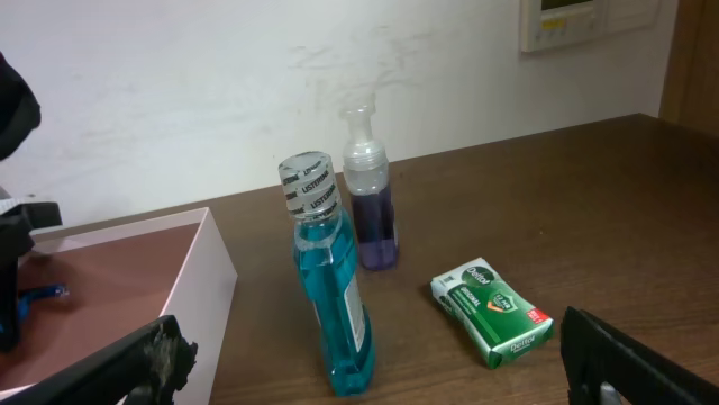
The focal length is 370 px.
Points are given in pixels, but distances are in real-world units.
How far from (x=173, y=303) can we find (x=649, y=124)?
0.733m

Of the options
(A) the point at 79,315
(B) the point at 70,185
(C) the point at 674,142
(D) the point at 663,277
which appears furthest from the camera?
(B) the point at 70,185

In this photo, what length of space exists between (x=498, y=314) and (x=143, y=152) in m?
0.577

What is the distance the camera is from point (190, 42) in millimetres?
520

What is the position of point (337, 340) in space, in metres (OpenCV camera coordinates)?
(-0.012, 0.093, 0.243)

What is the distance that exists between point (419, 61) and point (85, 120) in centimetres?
52.2

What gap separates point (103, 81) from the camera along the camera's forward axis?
535mm

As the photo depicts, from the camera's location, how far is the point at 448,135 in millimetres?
613

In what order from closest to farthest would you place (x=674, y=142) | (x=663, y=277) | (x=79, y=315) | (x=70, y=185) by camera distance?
(x=663, y=277)
(x=79, y=315)
(x=674, y=142)
(x=70, y=185)

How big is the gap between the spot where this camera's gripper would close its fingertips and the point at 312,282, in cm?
12.8

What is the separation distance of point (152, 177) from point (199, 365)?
0.434m

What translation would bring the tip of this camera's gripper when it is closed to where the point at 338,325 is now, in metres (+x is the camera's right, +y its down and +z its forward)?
(-0.011, 0.046, 0.141)

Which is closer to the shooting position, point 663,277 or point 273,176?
point 663,277

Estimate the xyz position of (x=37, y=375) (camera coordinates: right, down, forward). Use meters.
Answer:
(-0.294, 0.160, 0.333)

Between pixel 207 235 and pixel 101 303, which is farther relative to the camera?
pixel 101 303

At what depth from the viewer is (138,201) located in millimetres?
629

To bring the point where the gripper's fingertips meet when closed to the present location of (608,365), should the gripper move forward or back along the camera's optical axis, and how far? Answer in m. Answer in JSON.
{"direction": "back", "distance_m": 0.022}

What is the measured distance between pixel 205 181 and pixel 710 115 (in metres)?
0.795

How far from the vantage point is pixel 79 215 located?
633mm

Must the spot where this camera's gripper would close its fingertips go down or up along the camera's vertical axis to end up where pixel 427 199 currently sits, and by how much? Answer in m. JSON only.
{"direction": "up", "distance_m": 0.037}

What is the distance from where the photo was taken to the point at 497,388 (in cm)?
25.5

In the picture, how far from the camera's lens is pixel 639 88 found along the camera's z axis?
0.598 m

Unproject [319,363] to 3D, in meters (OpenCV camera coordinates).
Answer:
(-0.030, 0.133, 0.297)

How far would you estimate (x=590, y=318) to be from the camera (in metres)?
0.080

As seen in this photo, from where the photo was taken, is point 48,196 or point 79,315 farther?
point 48,196

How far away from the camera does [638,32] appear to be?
0.554 metres

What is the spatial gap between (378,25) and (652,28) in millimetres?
423
